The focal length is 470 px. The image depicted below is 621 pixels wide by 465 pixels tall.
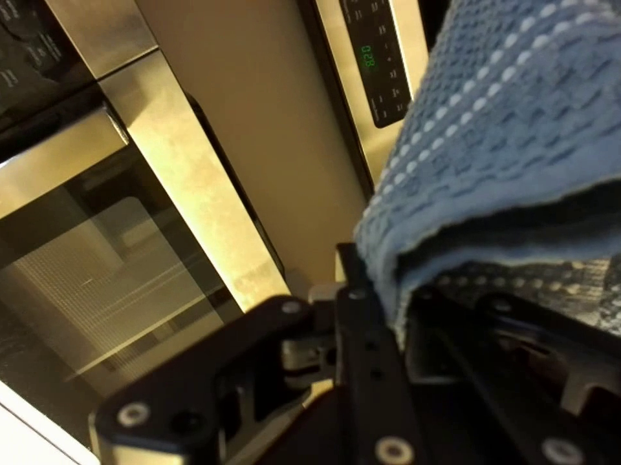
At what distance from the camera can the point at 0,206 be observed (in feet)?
1.18

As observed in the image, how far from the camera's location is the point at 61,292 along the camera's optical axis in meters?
0.45

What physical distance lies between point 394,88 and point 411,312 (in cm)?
77.5

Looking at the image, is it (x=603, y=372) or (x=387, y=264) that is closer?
(x=603, y=372)

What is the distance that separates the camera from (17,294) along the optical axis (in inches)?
16.85

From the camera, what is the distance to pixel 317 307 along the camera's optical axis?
13.0 centimetres

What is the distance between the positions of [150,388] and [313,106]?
836 mm

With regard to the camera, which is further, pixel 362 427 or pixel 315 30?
pixel 315 30

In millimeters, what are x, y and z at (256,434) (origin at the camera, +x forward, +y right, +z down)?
(109, -13, 47)

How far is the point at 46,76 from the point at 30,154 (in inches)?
2.50

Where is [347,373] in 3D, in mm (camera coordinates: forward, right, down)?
(92, 7, 27)

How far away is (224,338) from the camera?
0.11 metres

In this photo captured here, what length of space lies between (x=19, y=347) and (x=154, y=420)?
45.9 centimetres

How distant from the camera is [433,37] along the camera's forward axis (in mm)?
832

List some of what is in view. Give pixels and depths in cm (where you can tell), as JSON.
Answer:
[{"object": "towel", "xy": [535, 110]}, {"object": "microwave", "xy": [108, 278], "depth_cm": 46.1}]

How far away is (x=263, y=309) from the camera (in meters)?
0.12

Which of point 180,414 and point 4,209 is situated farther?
point 4,209

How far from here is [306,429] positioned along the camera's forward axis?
0.09 m
